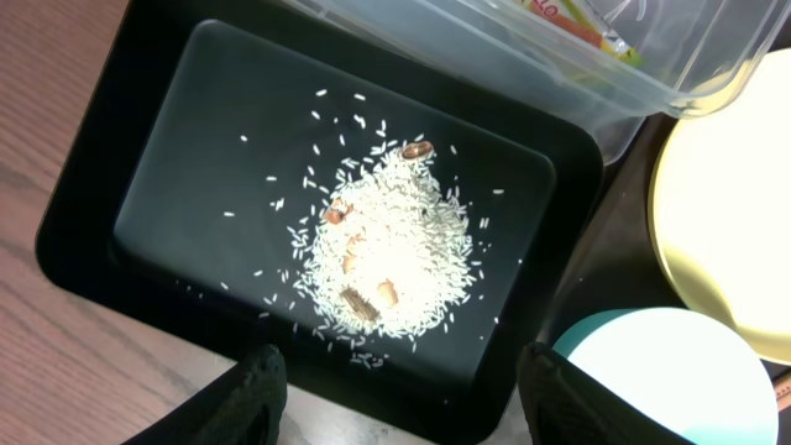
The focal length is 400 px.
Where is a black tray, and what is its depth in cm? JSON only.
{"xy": [438, 393], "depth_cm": 25.5}
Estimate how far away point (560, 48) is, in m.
0.157
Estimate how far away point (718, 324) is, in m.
0.203
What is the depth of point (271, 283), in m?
0.253
